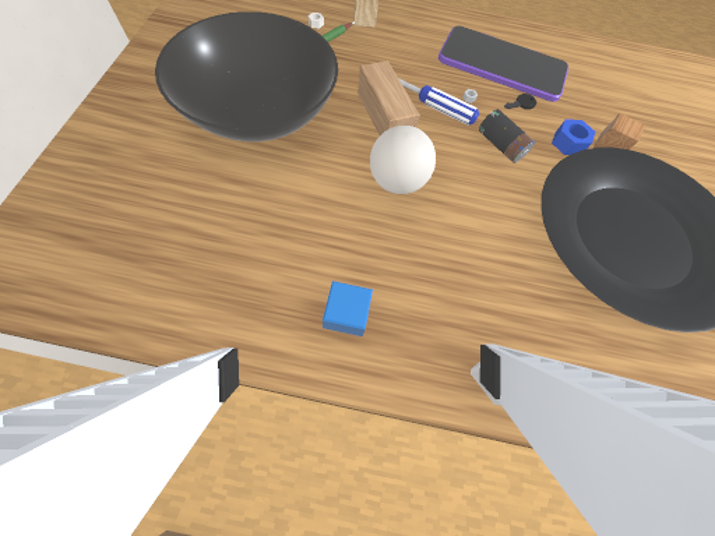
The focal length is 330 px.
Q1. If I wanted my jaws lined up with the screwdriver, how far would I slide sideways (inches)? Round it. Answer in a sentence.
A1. Measured left/right from the fingertips, the screwdriver sits 4 inches right.

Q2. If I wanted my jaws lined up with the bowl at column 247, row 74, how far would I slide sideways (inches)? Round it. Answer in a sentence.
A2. Measured left/right from the fingertips, the bowl at column 247, row 74 sits 5 inches left.

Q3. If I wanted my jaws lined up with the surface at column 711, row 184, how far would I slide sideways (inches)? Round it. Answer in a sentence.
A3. Measured left/right from the fingertips, the surface at column 711, row 184 sits 14 inches right.

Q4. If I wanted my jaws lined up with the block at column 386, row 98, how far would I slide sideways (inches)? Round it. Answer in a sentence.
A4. Measured left/right from the fingertips, the block at column 386, row 98 sits 1 inch right.

